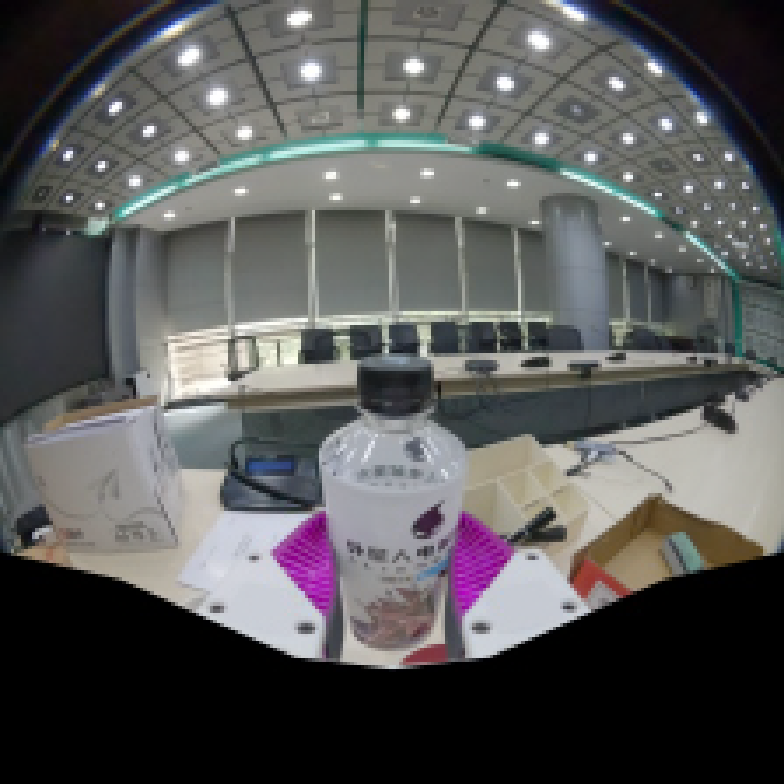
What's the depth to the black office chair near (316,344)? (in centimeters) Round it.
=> 432
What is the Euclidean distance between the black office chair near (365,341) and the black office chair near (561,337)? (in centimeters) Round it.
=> 291
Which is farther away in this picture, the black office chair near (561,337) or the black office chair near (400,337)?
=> black office chair near (400,337)
